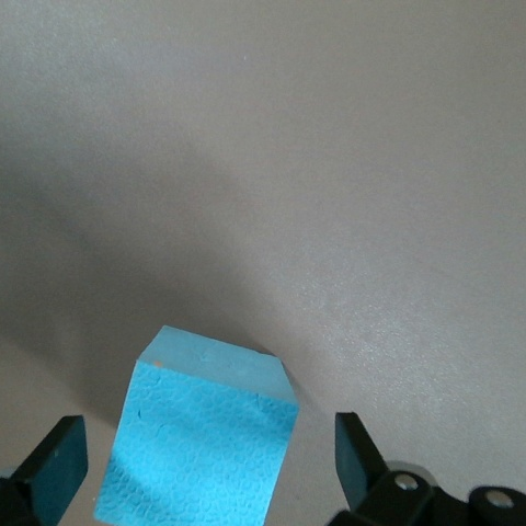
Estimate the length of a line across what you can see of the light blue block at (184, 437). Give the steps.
Actual span: about 5.8 cm
Edge pixels: (120, 420), (281, 465)
Apparent span = sqrt((281 - 120)^2 + (465 - 420)^2) = 167 px
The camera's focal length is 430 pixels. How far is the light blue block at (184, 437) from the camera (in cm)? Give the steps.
Distance from the camera = focal length * actual span / apparent span = 430 * 5.8 / 167 = 14.9 cm
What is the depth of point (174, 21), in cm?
19.9
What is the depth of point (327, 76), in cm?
20.1
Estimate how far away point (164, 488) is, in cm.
14.7
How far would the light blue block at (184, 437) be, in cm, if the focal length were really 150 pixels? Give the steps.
Distance from the camera = focal length * actual span / apparent span = 150 * 5.8 / 167 = 5.2 cm
